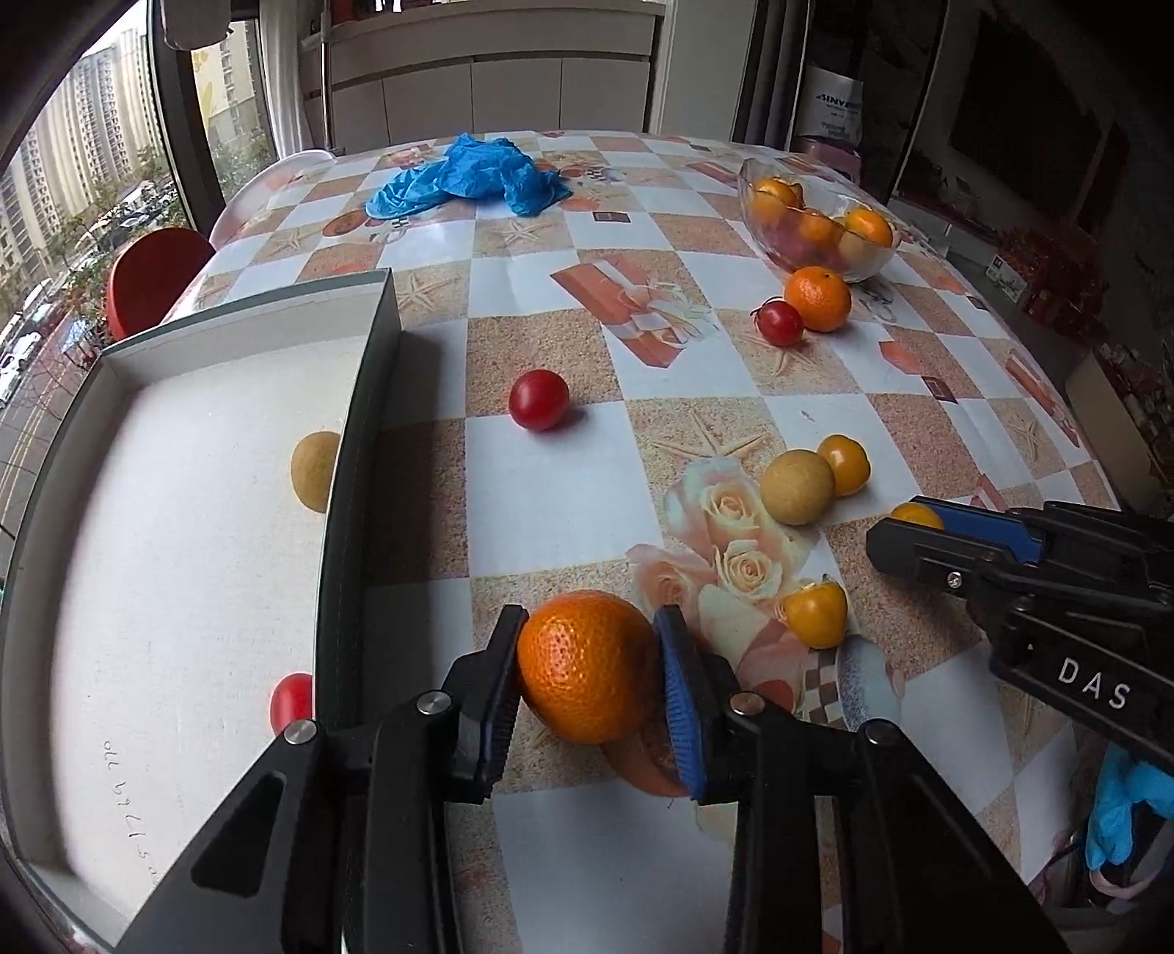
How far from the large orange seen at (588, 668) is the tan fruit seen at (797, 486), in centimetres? 9.2
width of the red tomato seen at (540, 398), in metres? 0.023
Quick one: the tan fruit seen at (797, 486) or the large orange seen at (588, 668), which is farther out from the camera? tan fruit
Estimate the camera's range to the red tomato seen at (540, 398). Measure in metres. 0.155
